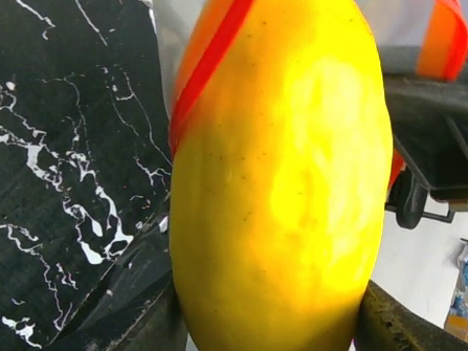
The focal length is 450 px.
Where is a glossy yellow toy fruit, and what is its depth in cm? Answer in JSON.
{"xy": [281, 171], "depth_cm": 9.9}
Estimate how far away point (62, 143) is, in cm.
27.6
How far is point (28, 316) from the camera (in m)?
0.282
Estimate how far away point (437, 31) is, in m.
0.134
